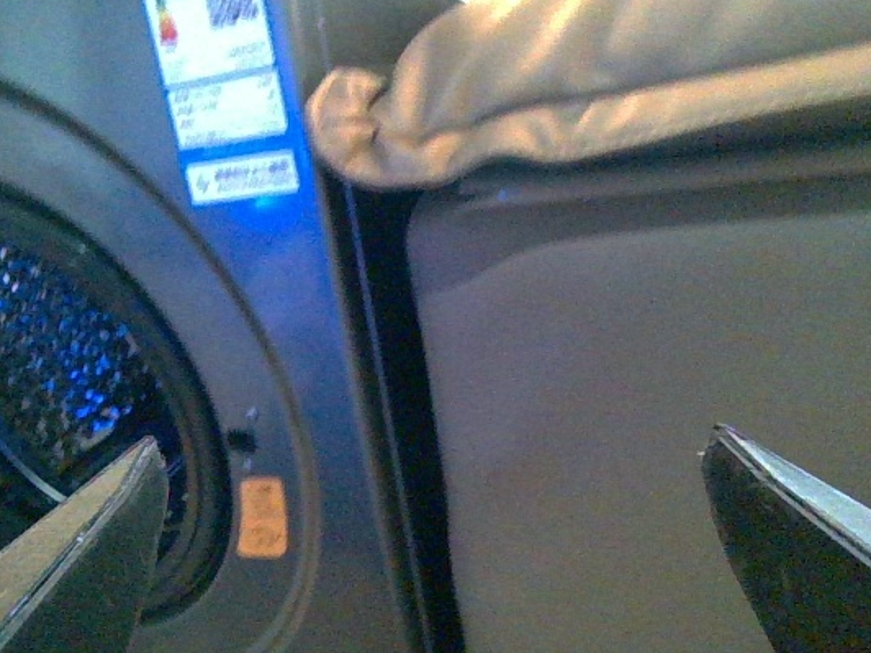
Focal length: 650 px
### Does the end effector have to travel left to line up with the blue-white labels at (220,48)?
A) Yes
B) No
A

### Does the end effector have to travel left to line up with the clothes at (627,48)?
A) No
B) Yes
A

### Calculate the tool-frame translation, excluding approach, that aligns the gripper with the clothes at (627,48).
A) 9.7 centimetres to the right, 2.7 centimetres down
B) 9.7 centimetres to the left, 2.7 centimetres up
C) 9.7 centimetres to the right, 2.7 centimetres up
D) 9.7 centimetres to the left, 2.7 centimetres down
C

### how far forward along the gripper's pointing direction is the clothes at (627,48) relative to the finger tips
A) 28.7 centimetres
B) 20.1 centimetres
B

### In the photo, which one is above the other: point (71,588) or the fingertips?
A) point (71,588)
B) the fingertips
B

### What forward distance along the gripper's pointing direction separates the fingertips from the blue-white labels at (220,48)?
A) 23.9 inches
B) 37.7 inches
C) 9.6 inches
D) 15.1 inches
C

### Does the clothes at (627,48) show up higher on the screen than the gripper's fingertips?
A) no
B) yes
B

